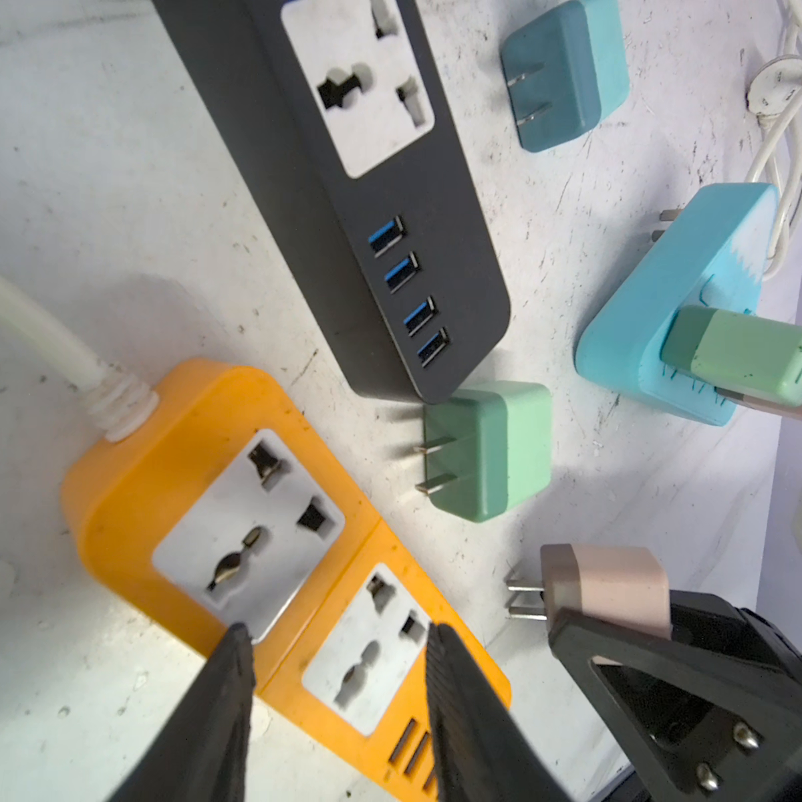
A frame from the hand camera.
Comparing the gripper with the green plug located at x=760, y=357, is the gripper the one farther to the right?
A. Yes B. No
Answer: B.
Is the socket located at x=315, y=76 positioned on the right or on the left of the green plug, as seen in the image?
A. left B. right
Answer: A.
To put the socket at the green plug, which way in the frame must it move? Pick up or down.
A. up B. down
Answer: B.
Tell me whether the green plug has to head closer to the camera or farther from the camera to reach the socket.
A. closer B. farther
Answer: A.
